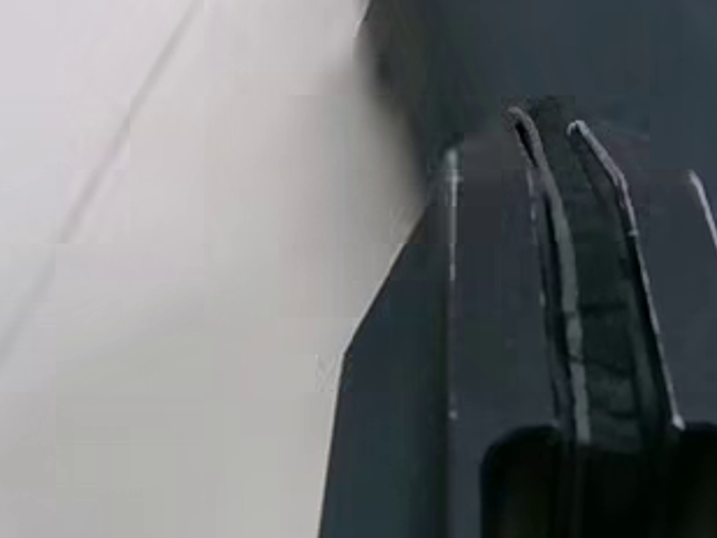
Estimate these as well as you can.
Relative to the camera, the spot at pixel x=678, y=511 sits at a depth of 2.2 inches.
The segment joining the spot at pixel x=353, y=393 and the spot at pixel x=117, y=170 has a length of 7.6 inches.
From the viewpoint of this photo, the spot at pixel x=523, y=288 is 2.4 inches away.
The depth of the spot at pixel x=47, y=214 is 9.4 inches.
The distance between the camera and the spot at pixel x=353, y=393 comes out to 2.4 inches.
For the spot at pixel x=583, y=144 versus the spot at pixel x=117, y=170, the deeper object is the spot at pixel x=117, y=170.
